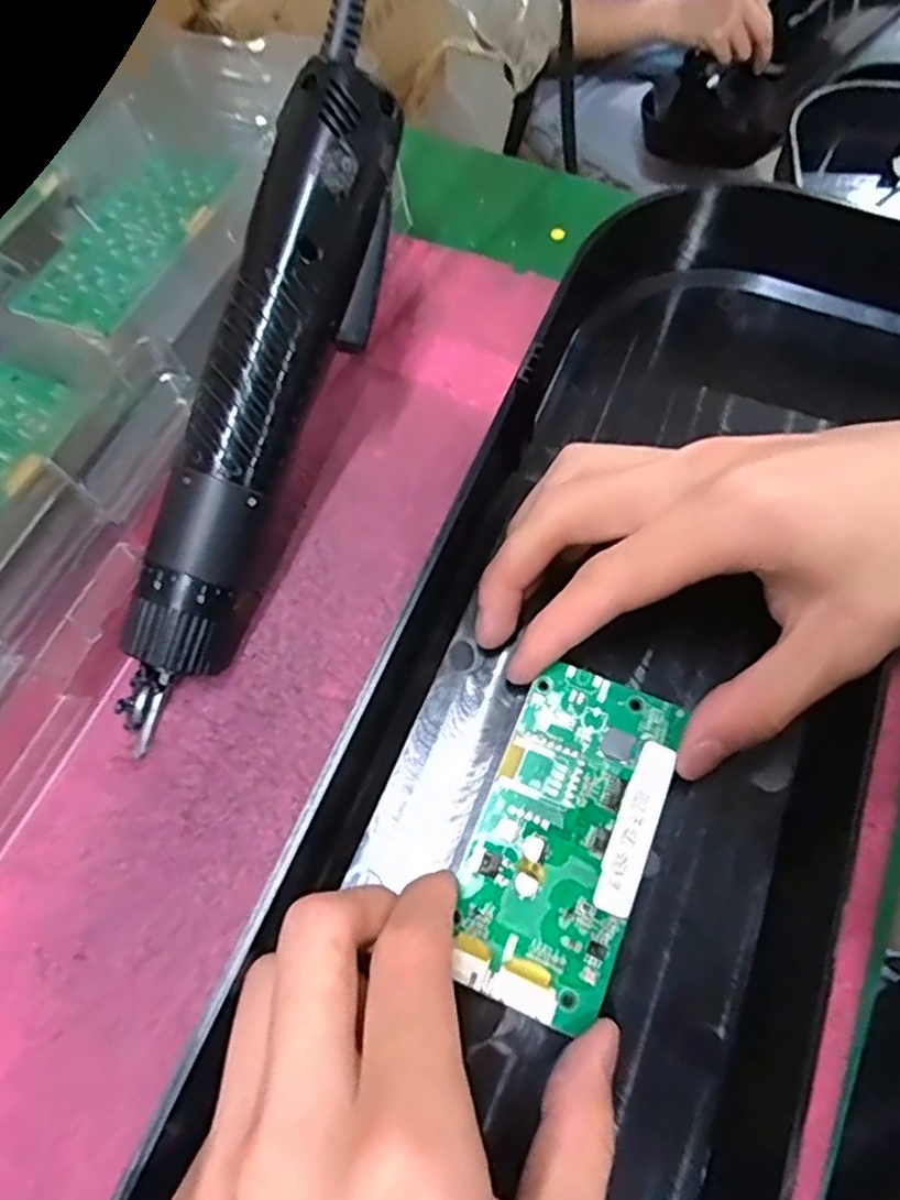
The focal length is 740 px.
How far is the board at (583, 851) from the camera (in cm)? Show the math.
Edge pixels: (610, 681), (506, 1008)
Real size across the view ≈ 9.8 cm
Size in pixels = √((610 − 506)² + (1008 − 681)²) = 343 px
Distance = focal length × real size ÷ size in pixels = 740 × 9.8 ÷ 343 = 21.1 cm
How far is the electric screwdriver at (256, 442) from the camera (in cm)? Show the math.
Edge pixels: (353, 66), (141, 752)
Real size across the view ≈ 22.9 cm
Size in pixels = √((353 − 141)² + (752 − 66)²) = 718 px
Distance = focal length × real size ÷ size in pixels = 740 × 22.9 ÷ 718 = 23.6 cm
